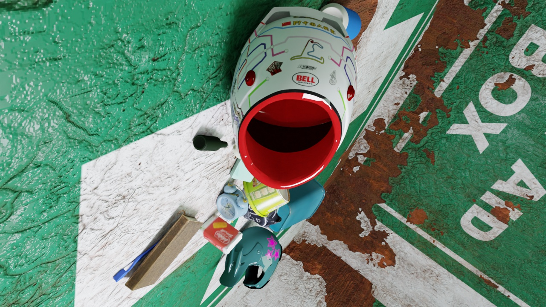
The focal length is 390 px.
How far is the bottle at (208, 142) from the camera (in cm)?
83.8
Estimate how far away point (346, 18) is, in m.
0.924
